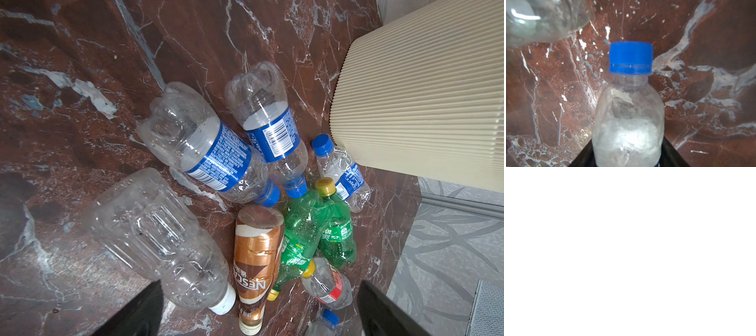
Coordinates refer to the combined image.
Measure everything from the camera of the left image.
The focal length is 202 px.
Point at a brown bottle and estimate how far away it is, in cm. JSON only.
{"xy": [254, 264], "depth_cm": 22.6}
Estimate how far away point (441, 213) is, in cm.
77.1
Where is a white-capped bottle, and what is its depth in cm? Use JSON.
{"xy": [160, 240], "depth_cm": 15.2}
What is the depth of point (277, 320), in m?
0.35
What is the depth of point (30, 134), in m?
0.14
